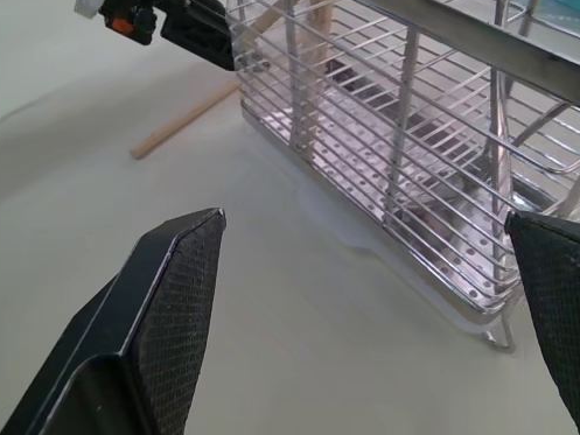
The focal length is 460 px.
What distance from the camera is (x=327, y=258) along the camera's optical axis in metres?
0.250

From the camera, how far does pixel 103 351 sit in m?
0.057

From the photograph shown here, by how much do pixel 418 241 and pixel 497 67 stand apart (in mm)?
125

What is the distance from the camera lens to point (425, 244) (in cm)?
21.8

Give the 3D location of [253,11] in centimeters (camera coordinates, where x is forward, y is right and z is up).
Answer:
(24.3, -2.0, 11.2)

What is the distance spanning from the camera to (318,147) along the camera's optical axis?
277mm

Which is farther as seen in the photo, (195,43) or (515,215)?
(195,43)

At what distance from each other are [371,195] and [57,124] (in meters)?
0.241

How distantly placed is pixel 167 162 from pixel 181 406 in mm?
251

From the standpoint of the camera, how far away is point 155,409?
0.213 feet

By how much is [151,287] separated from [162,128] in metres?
0.282

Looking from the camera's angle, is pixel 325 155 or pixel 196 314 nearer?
pixel 196 314

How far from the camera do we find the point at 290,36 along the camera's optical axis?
21.9 centimetres

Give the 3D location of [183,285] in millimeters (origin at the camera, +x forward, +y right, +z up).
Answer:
(77, -17, -11)

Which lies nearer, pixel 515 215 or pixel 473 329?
pixel 515 215

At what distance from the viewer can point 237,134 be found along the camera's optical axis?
0.323 meters

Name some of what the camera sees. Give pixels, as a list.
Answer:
- basket [428,123]

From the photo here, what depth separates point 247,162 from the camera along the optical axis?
30.4 centimetres
